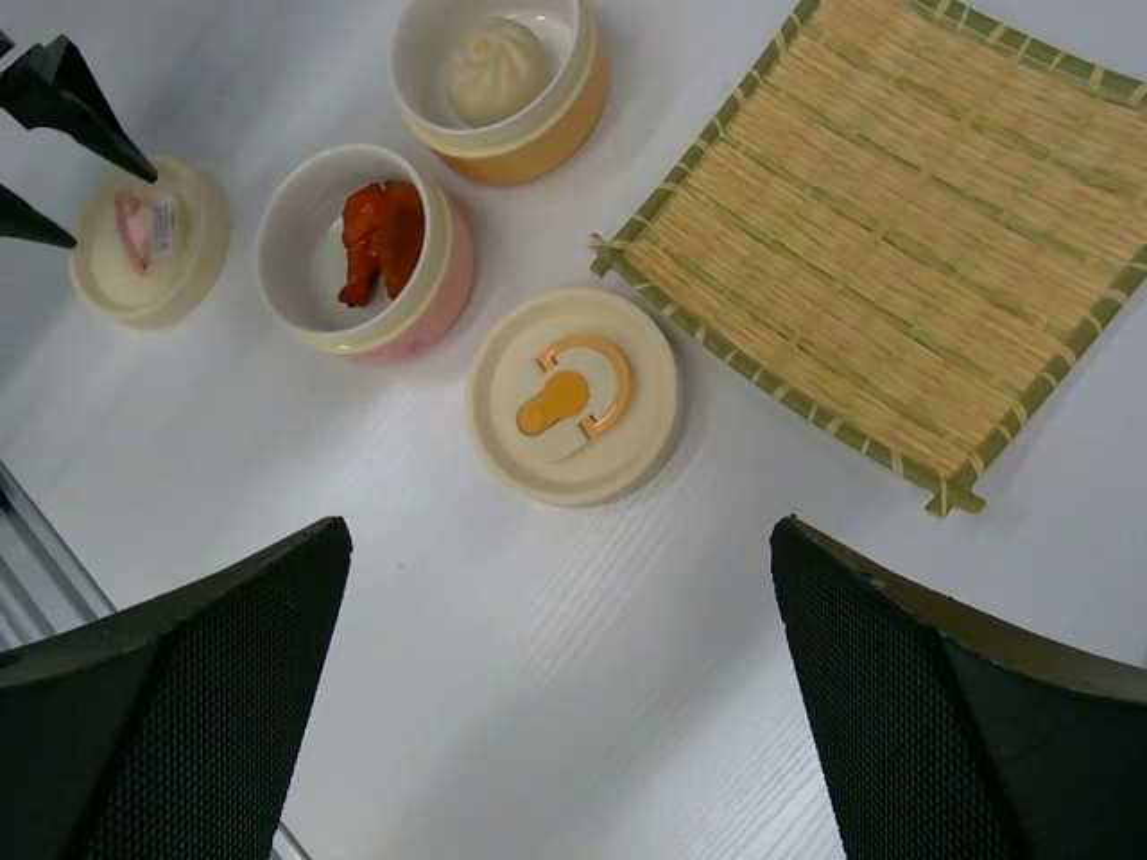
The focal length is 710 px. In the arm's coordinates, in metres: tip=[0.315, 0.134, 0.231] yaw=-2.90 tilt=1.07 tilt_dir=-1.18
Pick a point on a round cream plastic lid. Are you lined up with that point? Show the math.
Round cream plastic lid: pixel (576, 384)
Spot straight below the gripper: (670, 548)
Error right in the picture ≈ -0.045 m
Error up in the picture ≈ 0.083 m
Picture right, in the arm's axes = (cos(yaw), sin(yaw)) = (cos(-2.90), sin(-2.90)) = (-0.971, -0.239)
Picture up, in the arm's axes = (-sin(yaw), cos(yaw)) = (0.239, -0.971)
Move = error right × picture right + error up × picture up = -0.045 × (-0.971, -0.239) + 0.083 × (0.239, -0.971) = (0.064, -0.070) m
Goal = tip + move = (0.315, 0.134) + (0.064, -0.070) = (0.379, 0.064) m
Length of the move = √(0.064² + (-0.070)²) = 0.095 m
Lined up (within 0.02 m)? 0.095 ≥ 0.02, so no
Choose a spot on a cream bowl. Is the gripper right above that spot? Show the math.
Cream bowl: pixel (300, 255)
Spot straight below the gripper: (670, 548)
Error right in the picture ≈ -0.208 m
Error up in the picture ≈ 0.167 m
Picture right, in the arm's axes = (cos(yaw), sin(yaw)) = (cos(-2.90), sin(-2.90)) = (-0.971, -0.239)
Picture up, in the arm's axes = (-sin(yaw), cos(yaw)) = (0.239, -0.971)
Move = error right × picture right + error up × picture up = -0.208 × (-0.971, -0.239) + 0.167 × (0.239, -0.971) = (0.242, -0.112) m
Goal = tip + move = (0.315, 0.134) + (0.242, -0.112) = (0.557, 0.022) m
Length of the move = √(0.242² + (-0.112)²) = 0.267 m
Lined up (within 0.02 m)? 0.267 ≥ 0.02, so no
